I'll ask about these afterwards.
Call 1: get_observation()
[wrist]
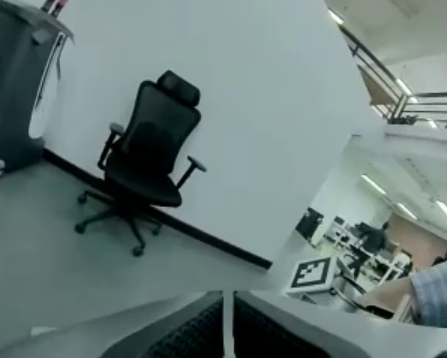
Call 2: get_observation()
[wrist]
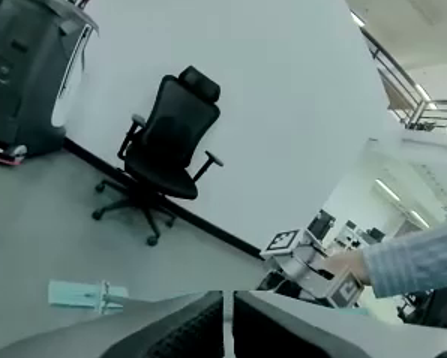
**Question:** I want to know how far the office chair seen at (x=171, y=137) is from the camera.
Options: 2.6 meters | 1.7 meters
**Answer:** 1.7 meters

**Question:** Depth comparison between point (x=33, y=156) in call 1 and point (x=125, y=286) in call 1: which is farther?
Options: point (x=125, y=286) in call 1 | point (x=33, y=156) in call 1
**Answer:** point (x=33, y=156) in call 1

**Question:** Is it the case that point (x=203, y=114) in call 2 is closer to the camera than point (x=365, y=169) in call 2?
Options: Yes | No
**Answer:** Yes

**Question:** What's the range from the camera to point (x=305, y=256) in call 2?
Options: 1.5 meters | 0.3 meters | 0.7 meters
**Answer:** 0.3 meters

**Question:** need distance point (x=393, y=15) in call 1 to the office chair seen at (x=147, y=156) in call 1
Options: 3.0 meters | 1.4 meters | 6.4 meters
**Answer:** 6.4 meters

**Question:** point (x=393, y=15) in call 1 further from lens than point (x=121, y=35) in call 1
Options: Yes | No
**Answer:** Yes

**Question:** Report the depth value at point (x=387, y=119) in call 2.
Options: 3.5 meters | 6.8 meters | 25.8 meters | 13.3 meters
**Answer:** 3.5 meters

